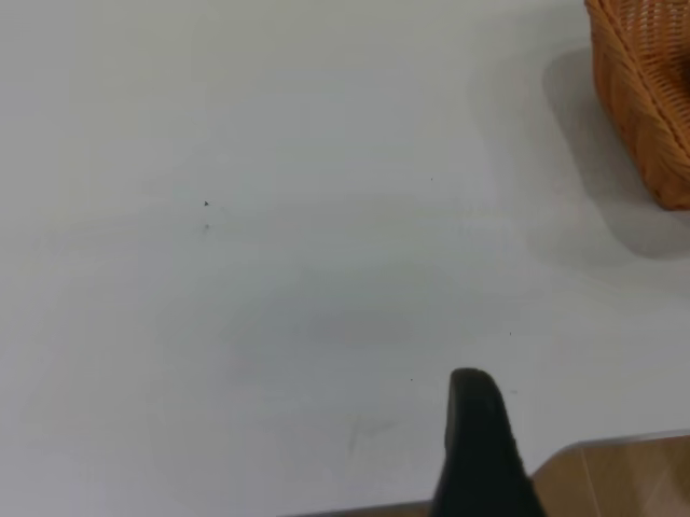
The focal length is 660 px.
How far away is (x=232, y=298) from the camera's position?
0.414 metres

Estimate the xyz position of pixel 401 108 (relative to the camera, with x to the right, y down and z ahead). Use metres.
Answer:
(0.037, -0.119, 0.499)

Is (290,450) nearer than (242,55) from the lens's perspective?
Yes

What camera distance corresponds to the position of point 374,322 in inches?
16.02

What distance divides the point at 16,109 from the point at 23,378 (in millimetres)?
219

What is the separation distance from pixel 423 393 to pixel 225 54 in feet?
1.034

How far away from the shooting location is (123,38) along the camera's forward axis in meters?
0.533

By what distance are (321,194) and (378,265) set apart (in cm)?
6.9

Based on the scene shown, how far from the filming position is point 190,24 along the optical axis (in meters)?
0.544

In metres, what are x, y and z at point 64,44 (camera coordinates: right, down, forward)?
(-0.228, -0.176, 0.528)

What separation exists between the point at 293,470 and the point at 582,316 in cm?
19.8

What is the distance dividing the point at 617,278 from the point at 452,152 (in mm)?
143

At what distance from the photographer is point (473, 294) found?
0.418 m

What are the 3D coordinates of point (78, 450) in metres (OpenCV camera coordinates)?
(-0.150, 0.101, 0.363)

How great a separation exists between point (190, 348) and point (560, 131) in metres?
0.305

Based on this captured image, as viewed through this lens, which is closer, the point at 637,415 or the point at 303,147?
the point at 637,415

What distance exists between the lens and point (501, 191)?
18.14 inches

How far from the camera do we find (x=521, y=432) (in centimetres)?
37.2

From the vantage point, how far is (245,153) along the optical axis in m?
0.475

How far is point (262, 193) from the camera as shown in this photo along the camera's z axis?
45.7 cm

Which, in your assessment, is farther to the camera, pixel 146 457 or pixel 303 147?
pixel 303 147
